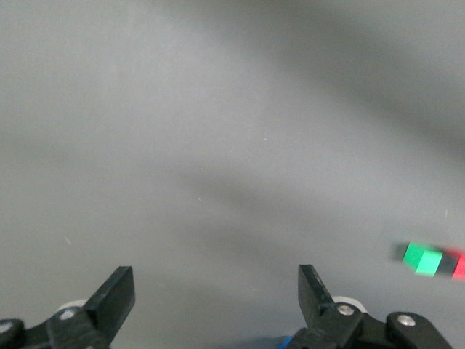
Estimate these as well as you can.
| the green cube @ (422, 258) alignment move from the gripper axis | 32 centimetres to the right and 10 centimetres down. |
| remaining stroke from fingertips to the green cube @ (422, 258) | 29 centimetres. |
